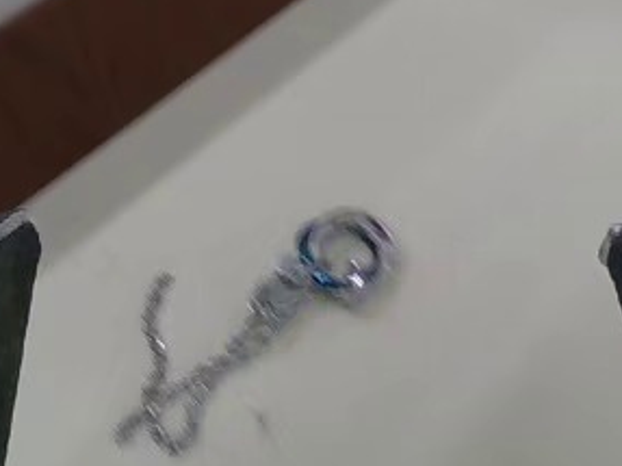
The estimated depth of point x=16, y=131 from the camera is 209 millimeters.
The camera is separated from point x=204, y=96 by 238 millimeters.
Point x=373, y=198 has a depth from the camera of 210 millimeters.
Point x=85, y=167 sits 224 millimeters from the camera.
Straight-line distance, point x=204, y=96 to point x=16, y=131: 54 millimeters.
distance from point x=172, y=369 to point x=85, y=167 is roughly 67 millimeters
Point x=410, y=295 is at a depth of 192 millimeters.
